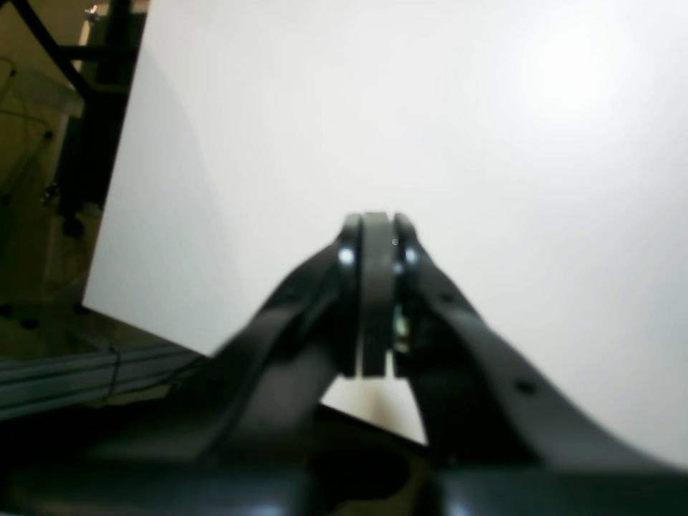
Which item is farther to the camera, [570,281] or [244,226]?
[244,226]

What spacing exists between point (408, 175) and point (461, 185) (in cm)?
2.7

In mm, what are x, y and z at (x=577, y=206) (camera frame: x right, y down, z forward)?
(99, -22, 158)

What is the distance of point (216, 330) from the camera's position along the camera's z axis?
241 millimetres

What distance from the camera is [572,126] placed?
0.162m

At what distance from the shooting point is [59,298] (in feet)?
4.362

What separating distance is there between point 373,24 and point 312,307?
190mm

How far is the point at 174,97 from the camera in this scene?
11.10 inches

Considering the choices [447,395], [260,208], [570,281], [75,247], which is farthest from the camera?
[75,247]

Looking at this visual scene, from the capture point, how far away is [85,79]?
0.964 m

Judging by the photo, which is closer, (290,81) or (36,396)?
(290,81)

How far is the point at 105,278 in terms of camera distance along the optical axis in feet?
0.977

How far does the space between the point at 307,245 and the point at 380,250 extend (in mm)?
122

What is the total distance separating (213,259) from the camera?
0.815ft

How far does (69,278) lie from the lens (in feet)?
4.749

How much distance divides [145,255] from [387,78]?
20.0cm

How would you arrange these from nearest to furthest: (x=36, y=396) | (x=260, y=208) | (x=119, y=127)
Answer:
(x=260, y=208)
(x=36, y=396)
(x=119, y=127)

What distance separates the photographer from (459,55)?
189mm

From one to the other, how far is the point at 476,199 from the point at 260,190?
12.6 centimetres

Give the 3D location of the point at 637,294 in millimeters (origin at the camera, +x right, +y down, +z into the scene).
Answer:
(116, 14, 146)

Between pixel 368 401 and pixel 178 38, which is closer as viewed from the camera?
pixel 368 401

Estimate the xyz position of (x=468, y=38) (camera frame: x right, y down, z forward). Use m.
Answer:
(0.061, -0.108, 0.188)

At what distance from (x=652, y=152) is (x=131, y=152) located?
319 mm
